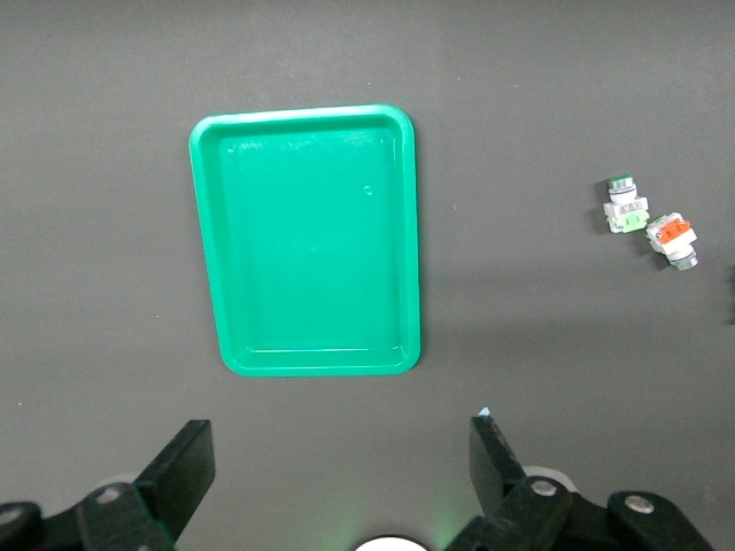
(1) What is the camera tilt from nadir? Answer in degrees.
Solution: Approx. 14°.
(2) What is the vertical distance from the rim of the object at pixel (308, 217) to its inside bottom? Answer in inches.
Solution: Approx. 1.1 inches.
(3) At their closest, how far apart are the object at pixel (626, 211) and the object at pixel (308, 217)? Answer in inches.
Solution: Approx. 8.6 inches.
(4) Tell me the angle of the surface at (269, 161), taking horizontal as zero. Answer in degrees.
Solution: Approx. 0°.
